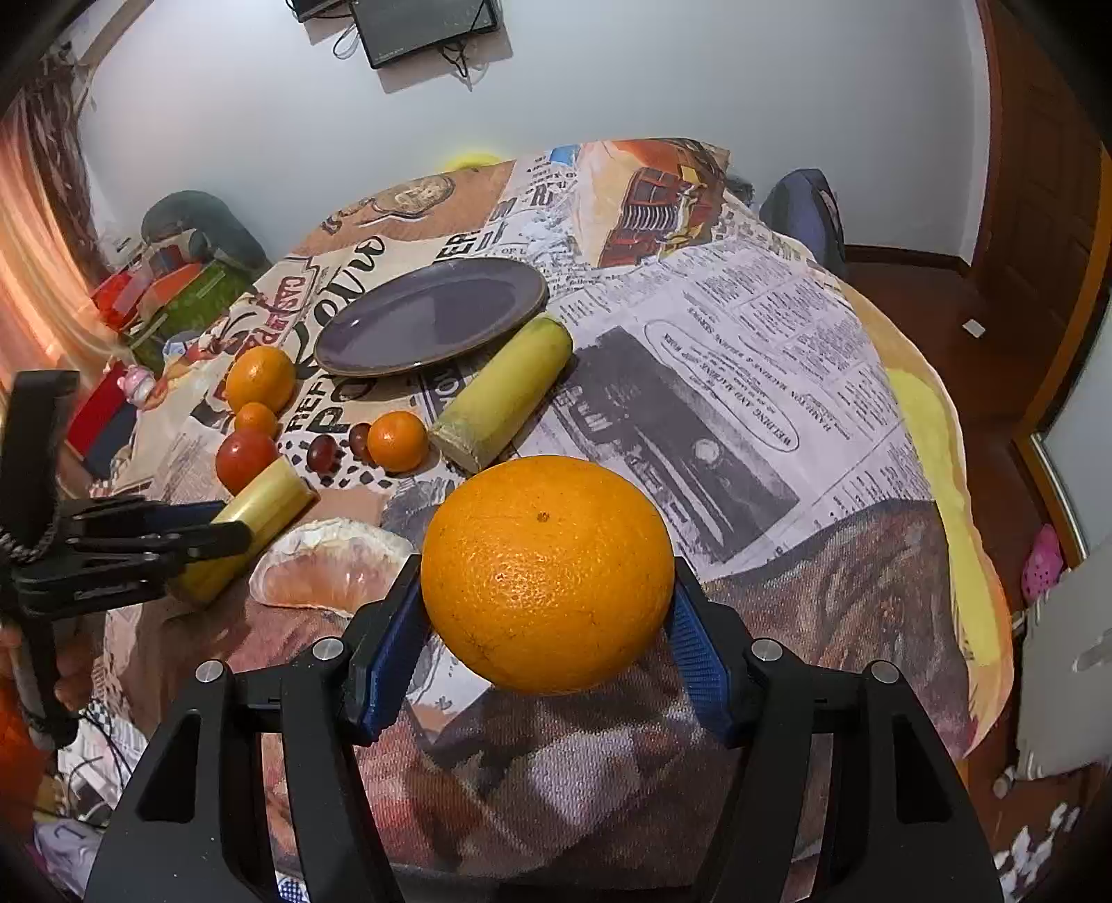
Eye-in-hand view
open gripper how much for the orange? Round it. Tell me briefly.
A grasp on the orange requires a jaw opening of about 0.06 m.
